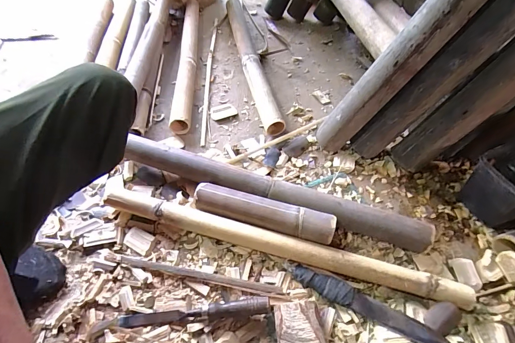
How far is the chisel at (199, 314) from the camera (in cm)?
50.5
